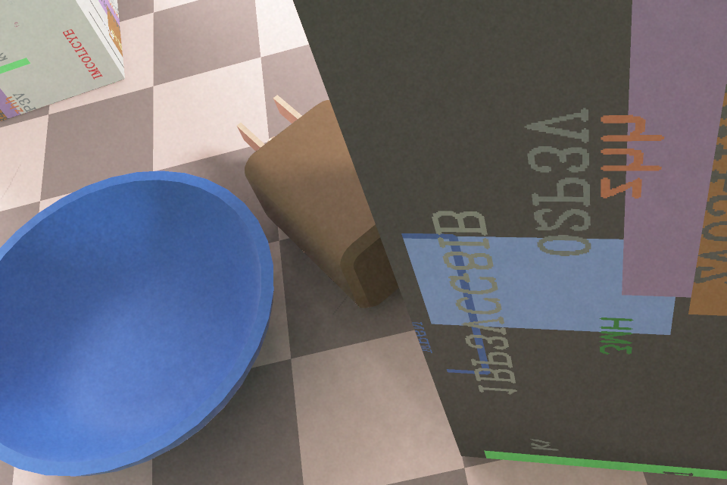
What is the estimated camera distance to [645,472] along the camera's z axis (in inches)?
7.34

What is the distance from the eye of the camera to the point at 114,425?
21.6 centimetres

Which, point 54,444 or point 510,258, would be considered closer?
point 510,258

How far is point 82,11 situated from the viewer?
0.27 metres

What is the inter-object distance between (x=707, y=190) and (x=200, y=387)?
144mm

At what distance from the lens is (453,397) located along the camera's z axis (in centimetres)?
16.9

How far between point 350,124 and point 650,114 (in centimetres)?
3.4

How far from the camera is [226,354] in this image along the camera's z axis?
219mm

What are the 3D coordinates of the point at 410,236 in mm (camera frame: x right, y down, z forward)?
(7, -1, 123)

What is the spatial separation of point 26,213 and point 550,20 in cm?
21.9

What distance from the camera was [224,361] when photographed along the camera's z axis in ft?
0.71

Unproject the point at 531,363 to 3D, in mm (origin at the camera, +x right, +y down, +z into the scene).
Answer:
(29, 21, 151)

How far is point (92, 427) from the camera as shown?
216 mm

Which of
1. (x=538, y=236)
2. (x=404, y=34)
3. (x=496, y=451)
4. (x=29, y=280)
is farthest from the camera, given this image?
(x=29, y=280)

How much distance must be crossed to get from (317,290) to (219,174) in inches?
2.12

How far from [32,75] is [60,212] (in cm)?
7.1

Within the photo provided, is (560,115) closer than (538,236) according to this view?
Yes

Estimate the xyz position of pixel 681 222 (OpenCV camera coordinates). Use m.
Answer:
(0.040, -0.002, 0.110)

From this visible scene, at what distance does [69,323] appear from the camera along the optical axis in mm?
236

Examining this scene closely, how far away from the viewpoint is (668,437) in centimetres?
16.8

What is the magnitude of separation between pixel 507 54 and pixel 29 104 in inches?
9.36

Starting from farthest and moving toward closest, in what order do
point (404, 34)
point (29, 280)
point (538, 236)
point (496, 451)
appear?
point (29, 280) > point (496, 451) > point (538, 236) > point (404, 34)

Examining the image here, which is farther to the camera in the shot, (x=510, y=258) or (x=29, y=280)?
(x=29, y=280)
